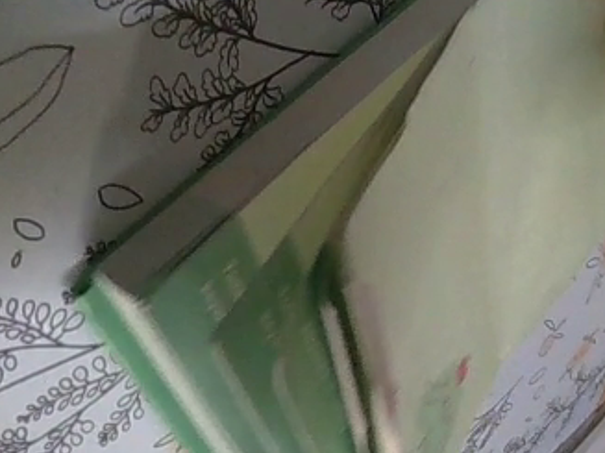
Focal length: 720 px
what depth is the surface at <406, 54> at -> Approx. 0.108 metres.
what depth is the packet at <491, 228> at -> Approx. 0.140 metres.
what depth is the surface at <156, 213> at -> Approx. 0.101 metres.
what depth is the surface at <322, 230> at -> Approx. 0.104 metres.
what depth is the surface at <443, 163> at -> Approx. 0.120 metres.
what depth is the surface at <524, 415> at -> Approx. 0.250 metres.
